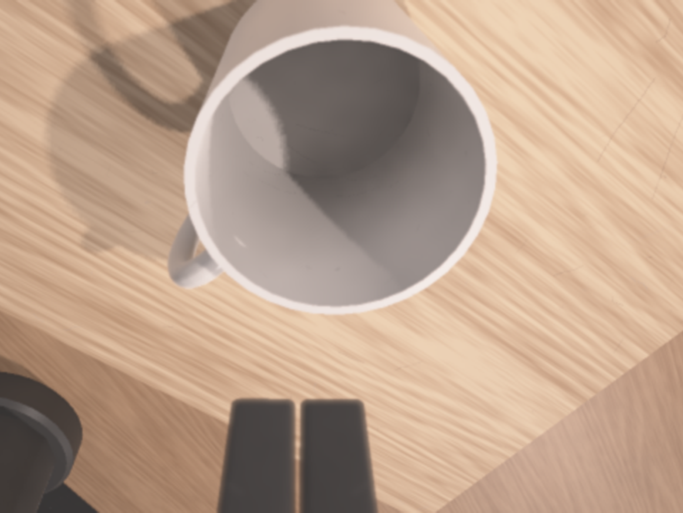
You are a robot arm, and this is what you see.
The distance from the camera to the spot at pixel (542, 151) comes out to 0.288 meters.
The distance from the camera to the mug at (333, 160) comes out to 0.277 meters.
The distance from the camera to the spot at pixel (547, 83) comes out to 0.271 meters.
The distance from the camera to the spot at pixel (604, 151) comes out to 0.290 meters.
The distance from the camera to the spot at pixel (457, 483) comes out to 0.410 meters.
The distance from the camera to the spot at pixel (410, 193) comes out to 0.235 meters.
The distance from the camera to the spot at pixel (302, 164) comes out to 0.277 meters.
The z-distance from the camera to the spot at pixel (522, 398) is 0.372 meters.
